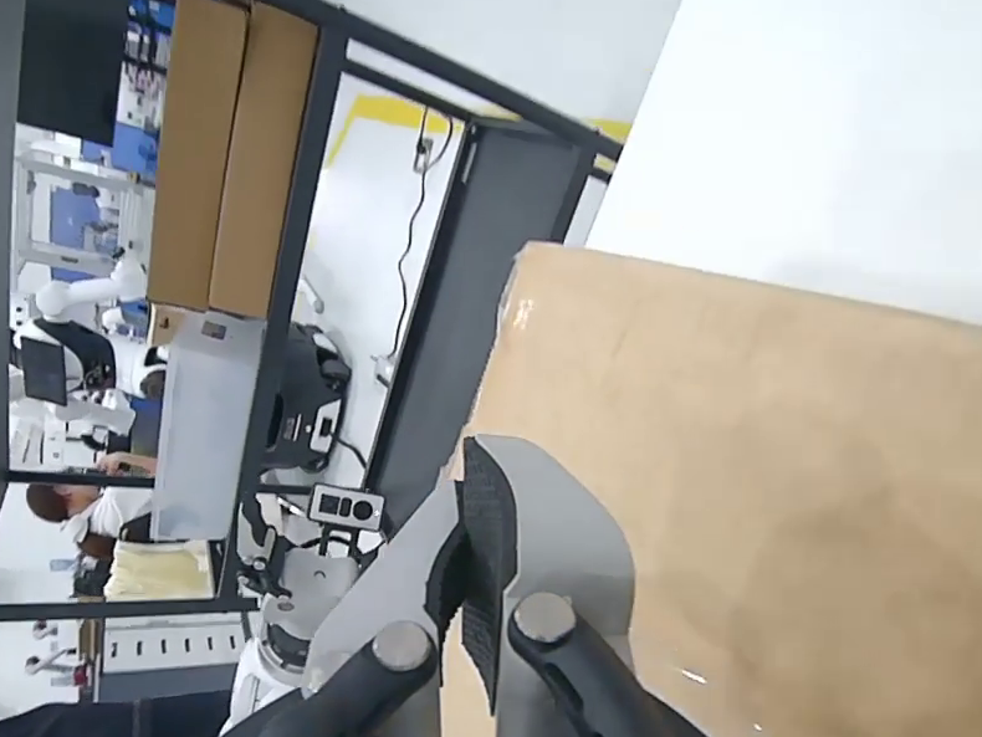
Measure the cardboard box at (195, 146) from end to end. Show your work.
Actual size ≈ 28.6 cm
Opposite edges: (176, 306), (214, 0)
Size in pixels = √((214 - 176)² + (306 - 0)²) = 308 px
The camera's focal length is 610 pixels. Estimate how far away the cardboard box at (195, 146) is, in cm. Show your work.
Depth = focal length × actual size / size in pixels = 610 × 28.6 / 308 = 56.6 cm
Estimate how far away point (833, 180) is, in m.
0.303
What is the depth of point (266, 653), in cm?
47.9
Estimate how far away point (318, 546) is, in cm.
47.2
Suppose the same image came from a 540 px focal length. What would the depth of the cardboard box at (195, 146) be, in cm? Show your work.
Depth = focal length × actual size / size in pixels = 540 × 28.6 / 308 = 50.1 cm
